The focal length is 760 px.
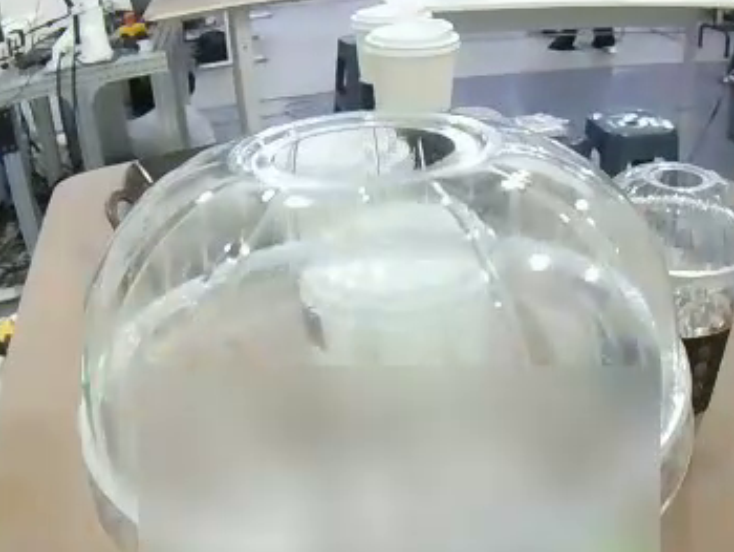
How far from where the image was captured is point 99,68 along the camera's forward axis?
7.200 feet

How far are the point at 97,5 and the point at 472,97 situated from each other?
2295 mm

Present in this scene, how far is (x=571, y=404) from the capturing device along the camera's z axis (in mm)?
87

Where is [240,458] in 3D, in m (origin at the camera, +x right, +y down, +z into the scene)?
(-0.016, 0.022, 0.089)

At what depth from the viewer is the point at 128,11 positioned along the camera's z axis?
8.329 ft

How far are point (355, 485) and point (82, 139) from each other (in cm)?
242.2

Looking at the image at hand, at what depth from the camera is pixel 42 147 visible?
8.745 ft

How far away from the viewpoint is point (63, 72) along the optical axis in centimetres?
217.3

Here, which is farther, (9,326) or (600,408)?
(9,326)

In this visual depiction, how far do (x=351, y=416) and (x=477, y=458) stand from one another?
0.051 ft

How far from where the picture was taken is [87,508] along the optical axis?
43.5cm

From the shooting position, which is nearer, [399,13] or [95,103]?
[399,13]

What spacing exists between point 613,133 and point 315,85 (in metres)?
2.355

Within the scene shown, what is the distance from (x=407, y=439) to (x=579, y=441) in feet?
0.067

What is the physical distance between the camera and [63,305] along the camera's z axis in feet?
2.159

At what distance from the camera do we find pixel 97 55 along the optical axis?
2.238m

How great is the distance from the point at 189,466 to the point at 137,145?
283.8 centimetres

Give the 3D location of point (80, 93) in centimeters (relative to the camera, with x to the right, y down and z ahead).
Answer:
(-90.6, -57.0, 223.2)

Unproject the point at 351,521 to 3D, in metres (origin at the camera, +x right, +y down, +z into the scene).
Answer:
(-0.002, 0.028, 0.085)

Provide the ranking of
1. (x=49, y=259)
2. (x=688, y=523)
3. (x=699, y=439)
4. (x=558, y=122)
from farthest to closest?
(x=558, y=122) → (x=49, y=259) → (x=699, y=439) → (x=688, y=523)

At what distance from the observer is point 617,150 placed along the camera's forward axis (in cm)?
232.5

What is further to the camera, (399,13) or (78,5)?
(78,5)

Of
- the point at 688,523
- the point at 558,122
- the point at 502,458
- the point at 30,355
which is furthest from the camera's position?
the point at 558,122
